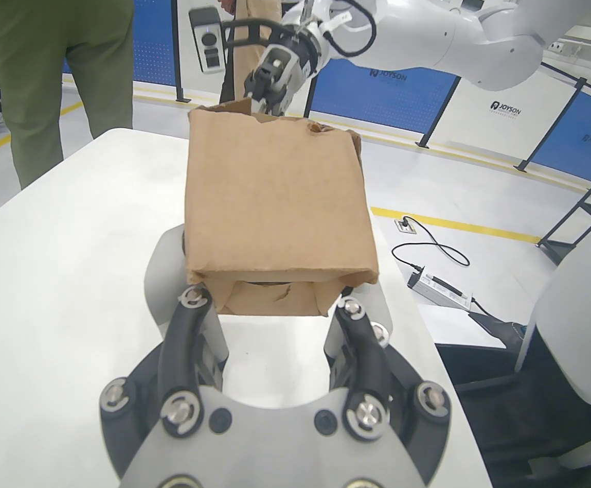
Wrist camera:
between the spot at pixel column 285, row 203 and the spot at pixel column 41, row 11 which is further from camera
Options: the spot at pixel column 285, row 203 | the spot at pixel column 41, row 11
the spot at pixel column 41, row 11
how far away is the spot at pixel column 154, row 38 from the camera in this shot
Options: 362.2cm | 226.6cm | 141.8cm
226.6cm
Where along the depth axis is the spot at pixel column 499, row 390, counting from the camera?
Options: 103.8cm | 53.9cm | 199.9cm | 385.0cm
53.9cm
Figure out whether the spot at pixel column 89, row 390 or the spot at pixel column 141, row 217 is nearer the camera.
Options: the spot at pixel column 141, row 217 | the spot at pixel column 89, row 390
the spot at pixel column 89, row 390
